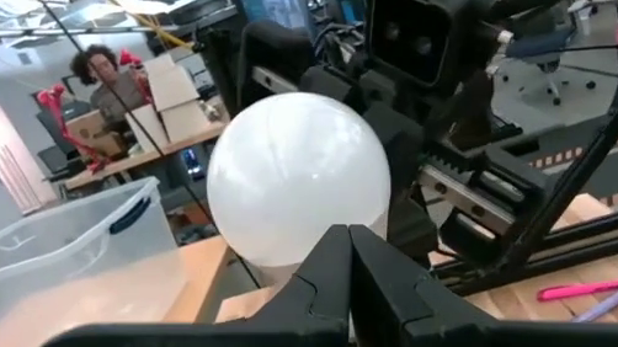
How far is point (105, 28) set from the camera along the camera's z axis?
16.542ft

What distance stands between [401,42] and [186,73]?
2223 millimetres

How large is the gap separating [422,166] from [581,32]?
14.542 feet

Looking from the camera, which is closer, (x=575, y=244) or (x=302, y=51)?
(x=302, y=51)

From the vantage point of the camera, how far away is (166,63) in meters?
2.206

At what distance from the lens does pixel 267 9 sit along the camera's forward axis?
0.955m

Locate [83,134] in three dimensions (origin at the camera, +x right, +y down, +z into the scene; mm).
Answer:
(-1331, -228, 2364)

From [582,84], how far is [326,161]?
4.457 metres

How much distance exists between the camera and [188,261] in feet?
3.450

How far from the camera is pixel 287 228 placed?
126mm

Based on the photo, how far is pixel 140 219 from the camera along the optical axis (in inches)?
31.46

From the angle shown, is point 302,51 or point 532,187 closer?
point 532,187

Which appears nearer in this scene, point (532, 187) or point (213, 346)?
point (213, 346)

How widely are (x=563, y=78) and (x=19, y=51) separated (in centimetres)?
619.4

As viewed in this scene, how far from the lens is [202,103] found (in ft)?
7.693

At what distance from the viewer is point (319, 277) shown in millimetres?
72

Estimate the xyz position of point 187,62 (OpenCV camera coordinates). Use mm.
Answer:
(-690, -635, 2284)

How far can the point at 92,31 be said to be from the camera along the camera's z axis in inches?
195.56

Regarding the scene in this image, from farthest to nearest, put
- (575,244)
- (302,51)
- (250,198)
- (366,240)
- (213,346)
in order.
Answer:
(575,244) > (302,51) > (250,198) > (366,240) > (213,346)

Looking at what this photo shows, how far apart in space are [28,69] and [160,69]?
3.856m

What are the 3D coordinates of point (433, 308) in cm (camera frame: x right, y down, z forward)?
(1.9, 2.1, 6.1)

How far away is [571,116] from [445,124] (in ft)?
11.754

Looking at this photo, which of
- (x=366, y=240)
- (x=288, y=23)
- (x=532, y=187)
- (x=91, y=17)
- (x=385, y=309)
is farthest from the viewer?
(x=91, y=17)
